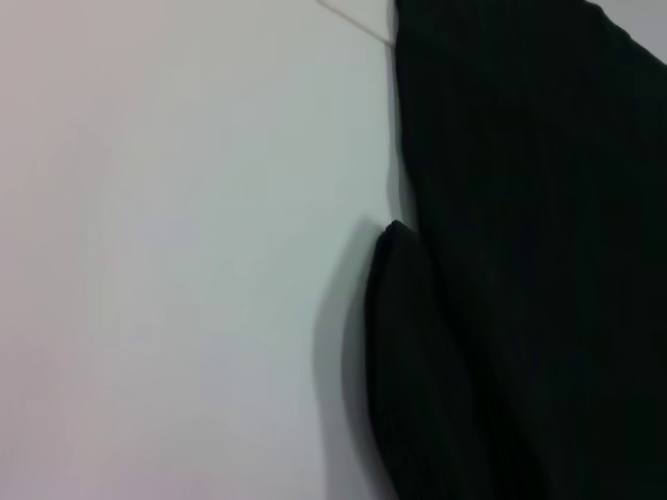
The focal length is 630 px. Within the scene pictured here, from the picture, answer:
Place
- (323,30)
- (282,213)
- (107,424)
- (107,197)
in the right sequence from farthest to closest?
(323,30) → (282,213) → (107,197) → (107,424)

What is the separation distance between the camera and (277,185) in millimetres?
242

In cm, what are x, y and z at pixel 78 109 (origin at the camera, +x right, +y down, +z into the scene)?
(-8.0, -4.7, 20.6)

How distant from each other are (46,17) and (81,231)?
0.09 meters

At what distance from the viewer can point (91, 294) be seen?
0.18 meters

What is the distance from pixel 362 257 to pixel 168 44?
4.39 inches

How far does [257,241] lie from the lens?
0.728 feet

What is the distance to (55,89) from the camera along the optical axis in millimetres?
205

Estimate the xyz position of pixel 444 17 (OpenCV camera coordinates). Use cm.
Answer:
(7.3, -14.6, 39.4)

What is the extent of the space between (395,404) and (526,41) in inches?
12.70

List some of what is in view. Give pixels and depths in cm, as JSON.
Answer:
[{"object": "shirt", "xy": [521, 208], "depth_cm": 33.9}]

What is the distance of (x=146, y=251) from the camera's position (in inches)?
7.64

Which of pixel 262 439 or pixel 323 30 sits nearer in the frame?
pixel 262 439

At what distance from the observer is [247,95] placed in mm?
259

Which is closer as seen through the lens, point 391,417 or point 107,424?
point 107,424

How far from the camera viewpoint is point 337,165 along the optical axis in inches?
10.62

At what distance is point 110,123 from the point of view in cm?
21.1

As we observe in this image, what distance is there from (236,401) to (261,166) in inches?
3.75
